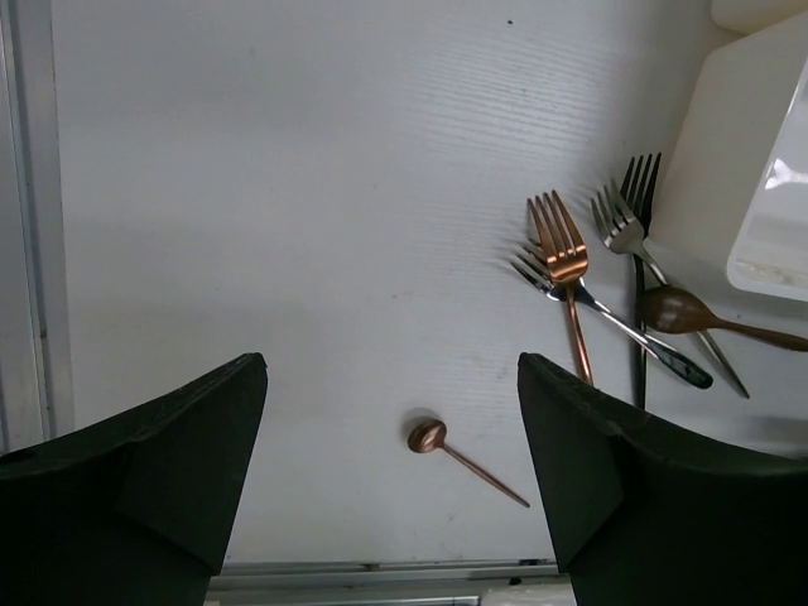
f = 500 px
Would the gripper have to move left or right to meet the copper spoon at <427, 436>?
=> right
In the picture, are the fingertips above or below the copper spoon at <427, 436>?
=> above
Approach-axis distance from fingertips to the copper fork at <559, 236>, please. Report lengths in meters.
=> 0.158 m
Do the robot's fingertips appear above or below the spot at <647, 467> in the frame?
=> above
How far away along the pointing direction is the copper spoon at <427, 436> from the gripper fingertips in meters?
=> 0.067 m
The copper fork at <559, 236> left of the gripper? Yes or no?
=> no
